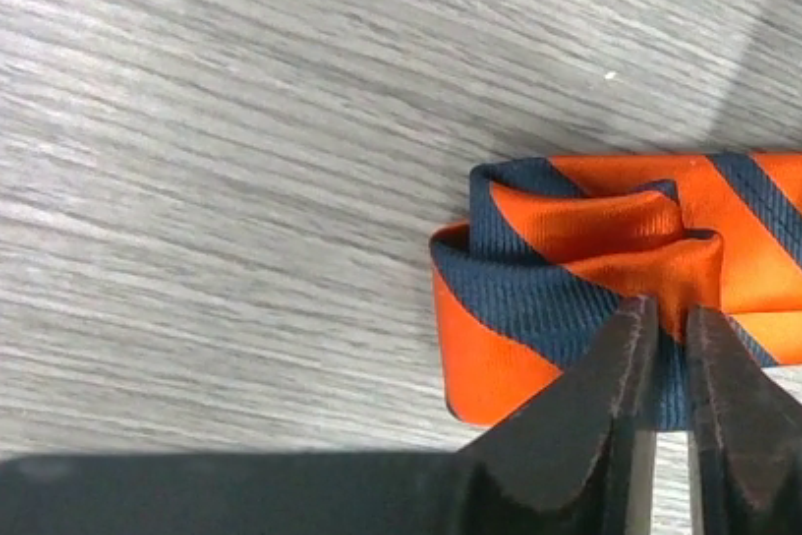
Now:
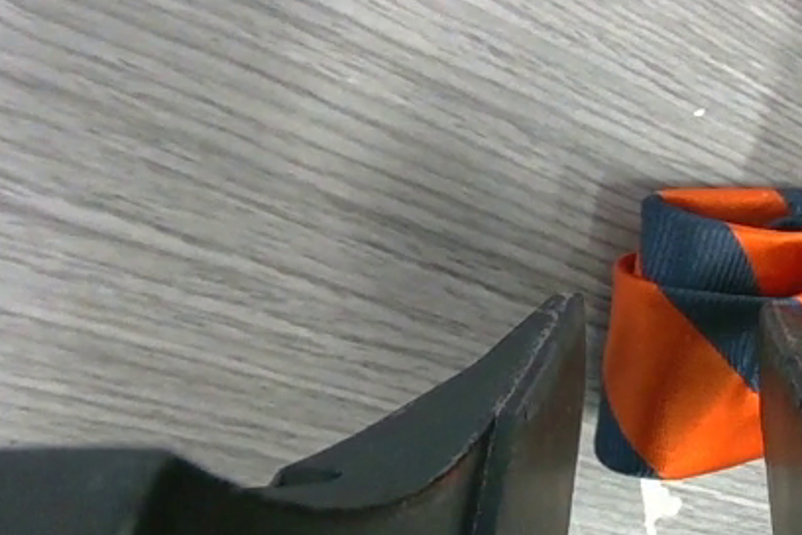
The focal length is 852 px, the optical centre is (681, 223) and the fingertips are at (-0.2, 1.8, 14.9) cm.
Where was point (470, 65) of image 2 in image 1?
[353, 45]
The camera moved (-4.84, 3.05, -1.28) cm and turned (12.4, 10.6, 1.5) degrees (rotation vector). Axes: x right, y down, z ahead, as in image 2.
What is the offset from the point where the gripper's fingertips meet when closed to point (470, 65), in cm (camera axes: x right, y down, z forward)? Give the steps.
Same point in image 1: (353, 45)
Lens distortion: small
Corrected for the turn = (353, 45) rotated by (-12.4, -10.6, -1.5) degrees = (162, 236)
Shift in x = 162 − 470 = -308 px
Pixels from centre = 162 − 681 = -519 px
Depth = (focal length × move right − pixels from centre × move ahead) ÷ shift = (852 × (-4.84) − (-519) × (-1.28)) ÷ (-308) = (-4123.68 − 664.32) ÷ (-308) = -4788 ÷ (-308) = 15.5 cm
Right of the camera = (x − centre x) × depth ÷ focal length = (470 − 681) × 15.5 ÷ 852 = -3.8 cm
Down from the camera = (y − centre y) × depth ÷ focal length = (65 − 223) × 15.5 ÷ 852 = -2.9 cm
From the fingertips = (right, down, depth) − fingertips = (-3.8, -2.9, 15.5) − (-0.2, 1.8, 14.9) = (-3.6, -4.7, 0.6) cm
Between the fingers? no
